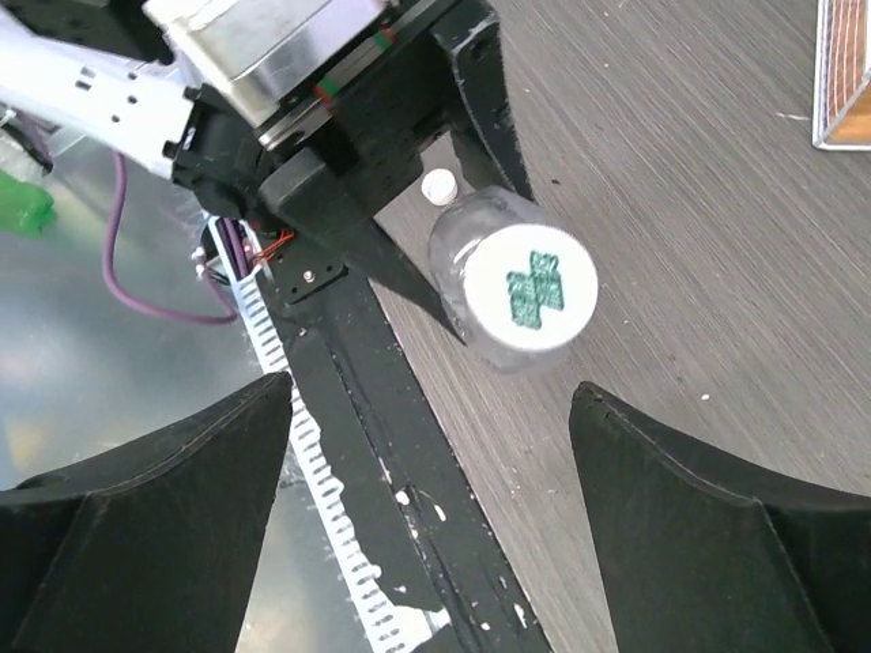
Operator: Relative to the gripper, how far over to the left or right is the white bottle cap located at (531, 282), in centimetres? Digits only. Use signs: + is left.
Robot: -2.4
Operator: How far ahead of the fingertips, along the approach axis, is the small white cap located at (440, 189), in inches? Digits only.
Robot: 12.6
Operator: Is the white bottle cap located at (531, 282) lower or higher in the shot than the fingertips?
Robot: higher
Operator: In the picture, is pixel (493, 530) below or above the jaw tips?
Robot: below
